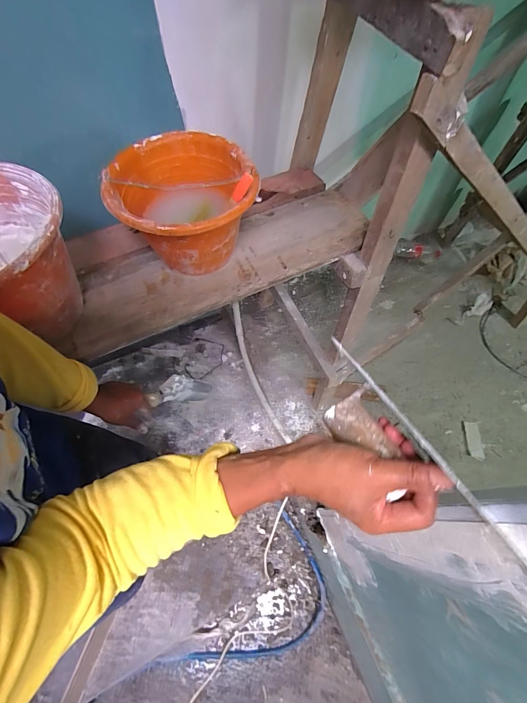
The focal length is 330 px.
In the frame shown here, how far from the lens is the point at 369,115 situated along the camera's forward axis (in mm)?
1028

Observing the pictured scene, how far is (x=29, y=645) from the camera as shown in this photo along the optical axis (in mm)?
222

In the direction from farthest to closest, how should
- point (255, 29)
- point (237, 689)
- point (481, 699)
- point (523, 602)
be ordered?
point (237, 689) > point (255, 29) > point (481, 699) > point (523, 602)

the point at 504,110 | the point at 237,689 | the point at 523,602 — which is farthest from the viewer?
the point at 237,689

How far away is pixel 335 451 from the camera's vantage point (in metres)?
0.311

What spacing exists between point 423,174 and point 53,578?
28.17 inches

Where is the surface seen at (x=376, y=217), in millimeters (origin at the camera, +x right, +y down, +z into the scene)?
(223, -265, 650)

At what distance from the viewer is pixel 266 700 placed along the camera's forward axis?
53.10 inches

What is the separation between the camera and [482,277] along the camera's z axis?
1.526 meters

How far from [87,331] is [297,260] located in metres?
0.419

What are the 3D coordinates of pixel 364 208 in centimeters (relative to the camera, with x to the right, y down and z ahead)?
(22.7, -32.1, 73.8)

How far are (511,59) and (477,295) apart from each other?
2.934 feet

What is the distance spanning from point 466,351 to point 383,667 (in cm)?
113.4

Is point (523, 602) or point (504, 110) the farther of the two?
point (504, 110)

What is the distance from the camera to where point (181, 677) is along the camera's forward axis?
1366 mm

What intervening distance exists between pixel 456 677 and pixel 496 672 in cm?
17.5

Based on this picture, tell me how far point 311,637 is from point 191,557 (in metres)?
0.633

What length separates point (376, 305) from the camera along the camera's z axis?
1.489 m

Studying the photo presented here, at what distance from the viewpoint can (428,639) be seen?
571mm

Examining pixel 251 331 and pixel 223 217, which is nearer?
pixel 223 217

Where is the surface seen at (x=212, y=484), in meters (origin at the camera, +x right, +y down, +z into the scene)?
(-0.049, 0.130, 0.325)

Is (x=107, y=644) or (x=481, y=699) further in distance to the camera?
(x=107, y=644)

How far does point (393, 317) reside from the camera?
1.442 metres
